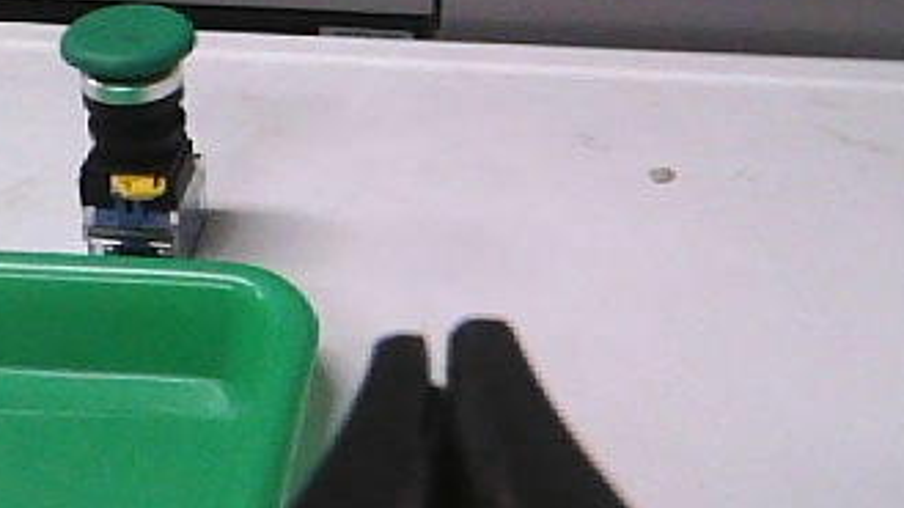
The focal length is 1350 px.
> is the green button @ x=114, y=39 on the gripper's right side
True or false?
false
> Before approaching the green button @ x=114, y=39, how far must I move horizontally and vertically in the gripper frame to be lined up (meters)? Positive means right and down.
-0.096, 0.059
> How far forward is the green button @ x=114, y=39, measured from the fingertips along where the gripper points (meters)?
0.266
